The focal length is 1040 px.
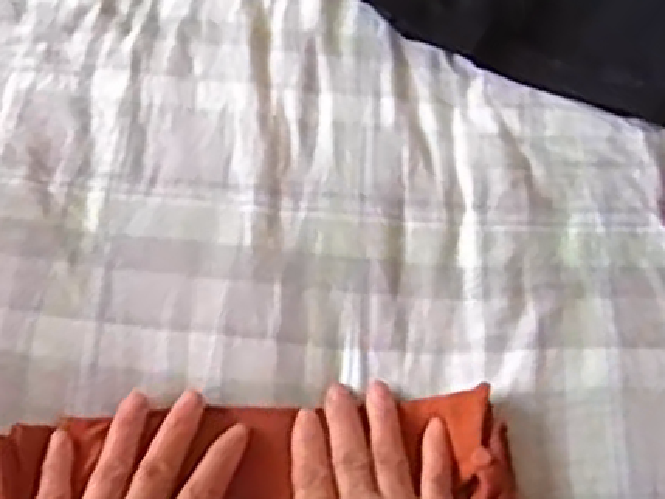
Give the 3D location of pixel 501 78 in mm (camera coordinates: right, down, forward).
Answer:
(118, -120, 714)

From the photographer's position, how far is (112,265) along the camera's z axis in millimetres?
622

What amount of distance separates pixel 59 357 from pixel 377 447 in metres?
0.180

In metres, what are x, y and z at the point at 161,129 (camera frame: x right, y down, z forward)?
(-0.106, -0.077, 0.679)

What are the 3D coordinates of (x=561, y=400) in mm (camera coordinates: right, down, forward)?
(128, 84, 576)

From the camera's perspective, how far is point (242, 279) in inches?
24.36

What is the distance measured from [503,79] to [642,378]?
0.242m

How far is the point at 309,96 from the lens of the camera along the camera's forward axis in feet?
2.285

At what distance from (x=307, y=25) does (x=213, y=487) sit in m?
0.339

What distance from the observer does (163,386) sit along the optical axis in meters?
0.593

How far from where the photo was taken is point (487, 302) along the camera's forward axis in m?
0.609

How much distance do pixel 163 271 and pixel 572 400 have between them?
0.803 ft

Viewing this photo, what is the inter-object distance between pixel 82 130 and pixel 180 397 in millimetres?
196

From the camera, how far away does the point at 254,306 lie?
2.005 ft

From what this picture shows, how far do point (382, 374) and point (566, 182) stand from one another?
0.177 m

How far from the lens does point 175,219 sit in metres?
0.640

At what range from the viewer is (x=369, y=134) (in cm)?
67.7

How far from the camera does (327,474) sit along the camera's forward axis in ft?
1.815
